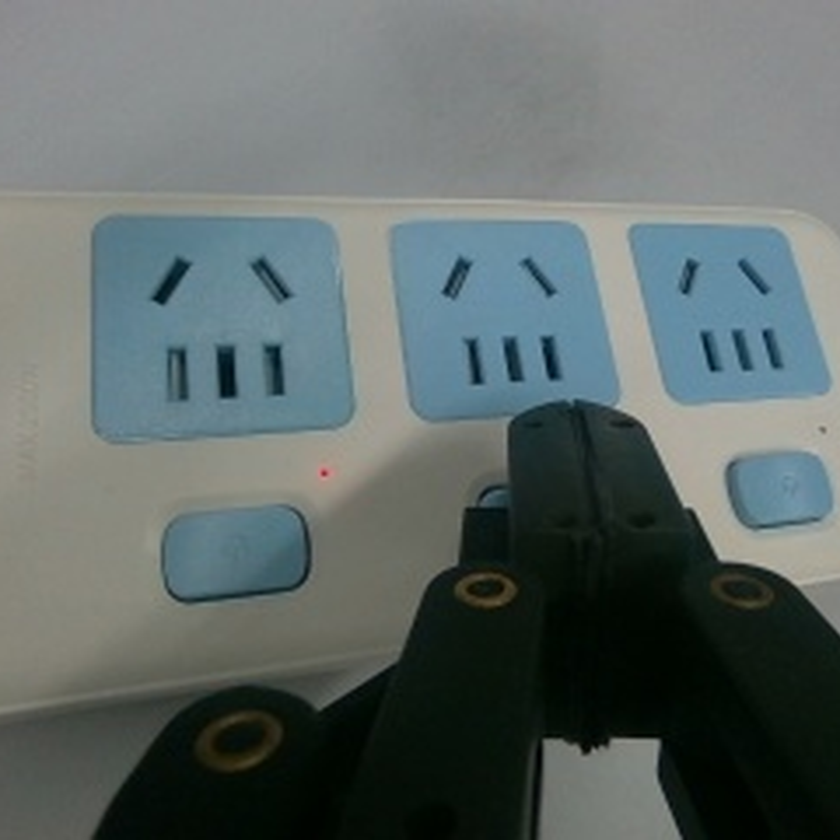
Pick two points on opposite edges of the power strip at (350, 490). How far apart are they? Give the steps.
Actual size ≈ 6.9 cm
Edge pixels: (350, 201), (350, 663)
Apparent size = 663 − 201 = 462 px
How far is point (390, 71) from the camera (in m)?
0.170
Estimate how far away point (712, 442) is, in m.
0.124
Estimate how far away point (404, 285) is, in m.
0.117
